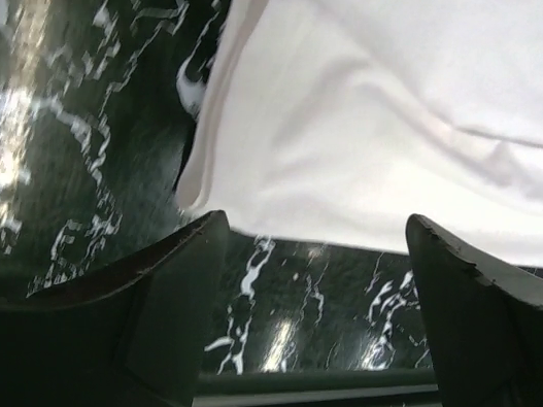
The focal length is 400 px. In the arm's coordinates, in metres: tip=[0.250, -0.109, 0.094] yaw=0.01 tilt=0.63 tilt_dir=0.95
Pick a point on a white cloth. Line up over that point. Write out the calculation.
White cloth: pixel (445, 71)
Where the gripper would land: (258, 155)
Error right in the image ≈ 0.117 m
Error up in the image ≈ 0.042 m
Image right, in the arm's axes = (cos(yaw), sin(yaw)) = (cos(0.01), sin(0.01)) = (1.000, 0.010)
Image up, in the arm's axes = (-sin(yaw), cos(yaw)) = (-0.010, 1.000)
Move = error right · image right + error up · image up = 0.117 · (1.000, 0.010) + 0.042 · (-0.010, 1.000) = (0.117, 0.043) m
Goal = tip + move = (0.250, -0.109) + (0.117, 0.043) = (0.367, -0.066) m
Length of the move = √(0.117² + 0.043²) = 0.125 m
Lined up already (within 0.02 m)? 0.125 ≥ 0.02, so no
